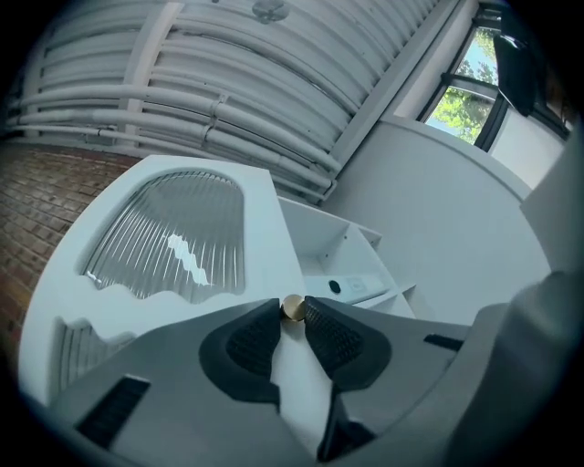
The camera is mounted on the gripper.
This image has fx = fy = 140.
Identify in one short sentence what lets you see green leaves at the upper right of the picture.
It is a window with a dark frame.
How far into the scene is the open cabinet door @ (261, 241), counting from the camera? (Unit: mm) Return JSON.
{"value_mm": 141}
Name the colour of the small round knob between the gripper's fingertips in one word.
Gold
How far would I have to move to get from the point at (370, 123) to the open cabinet door @ (261, 241) in a straight line? (Unit: mm) Return JSON.
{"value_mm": 1523}
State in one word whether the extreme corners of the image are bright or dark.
Dark
